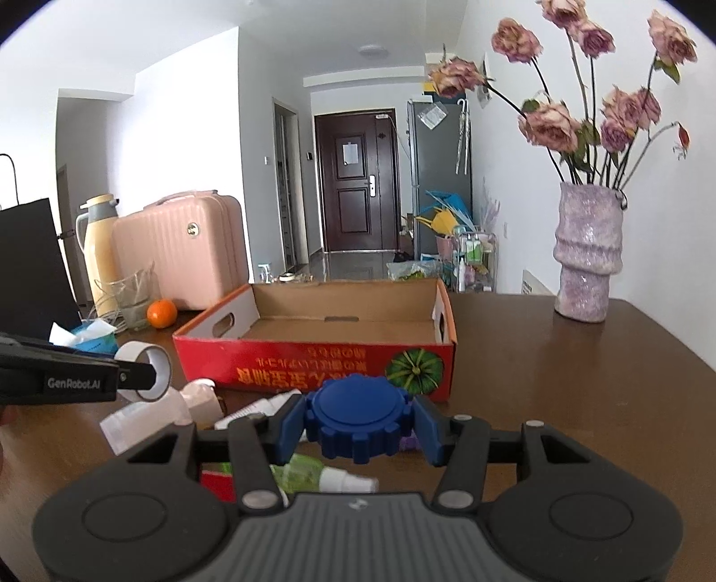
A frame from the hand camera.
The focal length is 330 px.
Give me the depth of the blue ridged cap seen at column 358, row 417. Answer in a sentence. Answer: The distance between the lens and the blue ridged cap seen at column 358, row 417 is 4.8in.
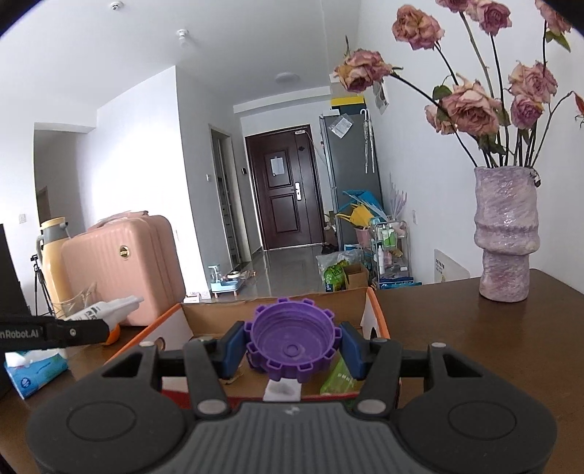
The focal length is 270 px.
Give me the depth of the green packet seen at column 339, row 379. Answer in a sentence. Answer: The distance between the lens and the green packet seen at column 339, row 379 is 11.4in.
